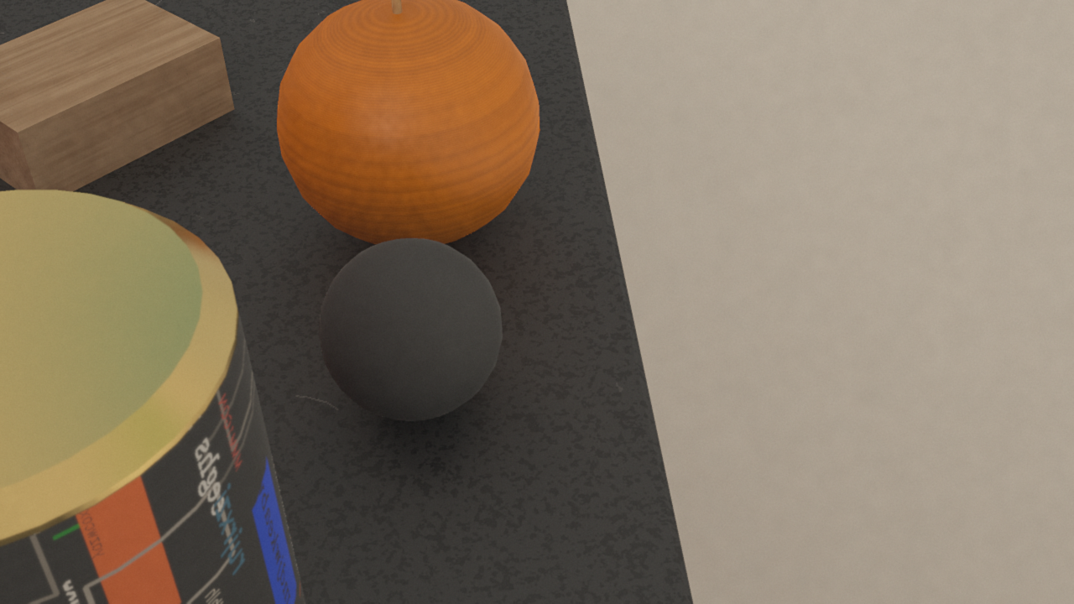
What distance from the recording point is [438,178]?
0.334 meters

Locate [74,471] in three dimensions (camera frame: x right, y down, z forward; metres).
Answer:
(-0.056, 0.020, 0.160)

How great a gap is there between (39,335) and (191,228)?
0.209 m

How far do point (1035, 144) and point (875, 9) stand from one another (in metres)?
0.380

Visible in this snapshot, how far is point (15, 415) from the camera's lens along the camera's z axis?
16.6cm

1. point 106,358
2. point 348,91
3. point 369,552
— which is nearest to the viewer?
point 106,358

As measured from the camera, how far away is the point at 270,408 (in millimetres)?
325

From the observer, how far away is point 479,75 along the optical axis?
0.335 m

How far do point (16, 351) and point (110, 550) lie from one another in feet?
0.100

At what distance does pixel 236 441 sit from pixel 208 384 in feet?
0.042

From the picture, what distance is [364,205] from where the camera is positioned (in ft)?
1.111

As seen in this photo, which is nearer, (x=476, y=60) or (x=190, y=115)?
(x=476, y=60)

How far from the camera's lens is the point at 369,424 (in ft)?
1.047

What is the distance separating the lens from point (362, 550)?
289 mm

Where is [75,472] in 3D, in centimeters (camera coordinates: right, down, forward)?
(-5.5, 2.1, 16.0)

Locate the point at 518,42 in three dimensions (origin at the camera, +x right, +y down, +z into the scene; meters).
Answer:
(-0.006, -0.090, 0.461)

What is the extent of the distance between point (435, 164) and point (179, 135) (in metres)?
0.126

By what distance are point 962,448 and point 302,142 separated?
1.027 meters

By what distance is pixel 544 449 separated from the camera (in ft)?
1.020

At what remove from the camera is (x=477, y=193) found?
342 millimetres

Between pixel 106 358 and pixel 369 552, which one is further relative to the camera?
pixel 369 552

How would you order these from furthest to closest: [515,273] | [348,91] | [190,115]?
[190,115], [515,273], [348,91]

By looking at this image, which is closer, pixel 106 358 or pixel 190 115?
pixel 106 358
